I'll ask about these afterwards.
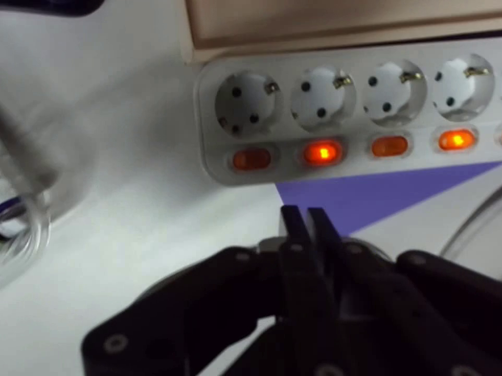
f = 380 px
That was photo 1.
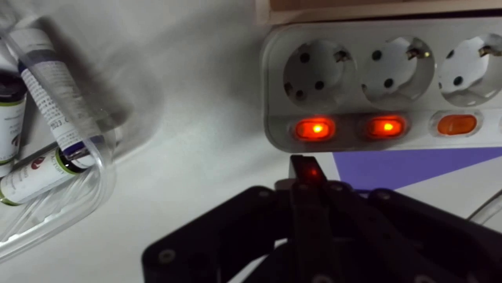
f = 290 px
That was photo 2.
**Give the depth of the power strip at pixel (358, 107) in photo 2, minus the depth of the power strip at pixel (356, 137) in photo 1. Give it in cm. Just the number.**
-6

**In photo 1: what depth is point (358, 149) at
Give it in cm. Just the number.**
23

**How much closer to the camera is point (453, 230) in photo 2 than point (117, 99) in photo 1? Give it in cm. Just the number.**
14

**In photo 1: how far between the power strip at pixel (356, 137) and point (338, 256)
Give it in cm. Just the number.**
11

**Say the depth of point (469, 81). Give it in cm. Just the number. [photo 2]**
17

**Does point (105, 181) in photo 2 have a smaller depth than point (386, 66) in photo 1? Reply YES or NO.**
YES

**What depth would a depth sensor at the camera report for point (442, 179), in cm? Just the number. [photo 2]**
23

